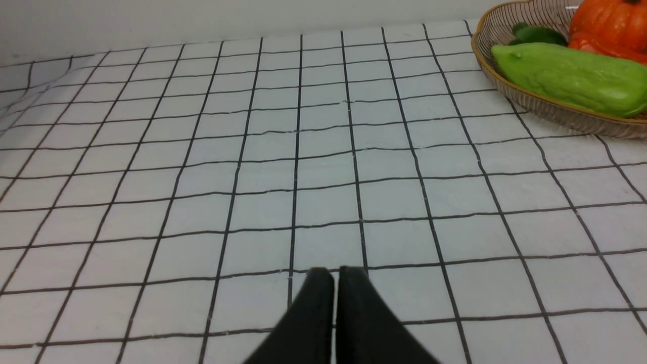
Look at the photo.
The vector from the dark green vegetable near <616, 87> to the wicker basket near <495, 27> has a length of 146 mm.
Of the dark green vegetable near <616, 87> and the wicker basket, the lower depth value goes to the dark green vegetable.
